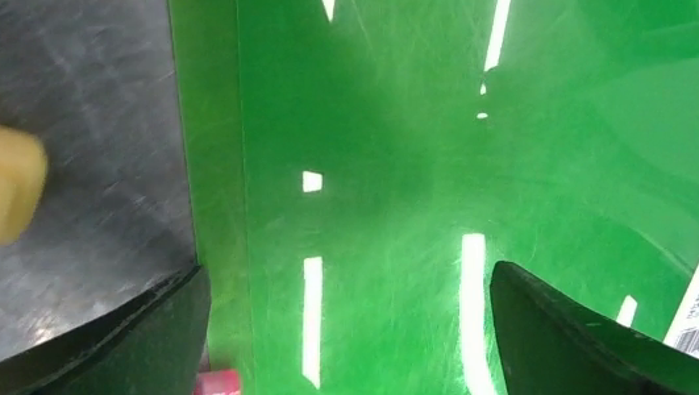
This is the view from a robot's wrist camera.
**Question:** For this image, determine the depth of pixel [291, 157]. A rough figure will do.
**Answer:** 14 cm

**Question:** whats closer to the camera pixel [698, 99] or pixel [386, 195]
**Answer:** Pixel [386, 195]

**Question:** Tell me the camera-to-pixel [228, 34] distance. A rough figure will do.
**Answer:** 12 cm

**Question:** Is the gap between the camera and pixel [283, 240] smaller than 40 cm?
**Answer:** Yep

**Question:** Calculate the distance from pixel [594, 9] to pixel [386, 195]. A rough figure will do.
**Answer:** 8 cm

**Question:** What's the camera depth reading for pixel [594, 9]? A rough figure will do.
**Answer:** 16 cm

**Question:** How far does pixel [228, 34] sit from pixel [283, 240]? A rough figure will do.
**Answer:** 6 cm

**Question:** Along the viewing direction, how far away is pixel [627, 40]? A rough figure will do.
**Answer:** 17 cm

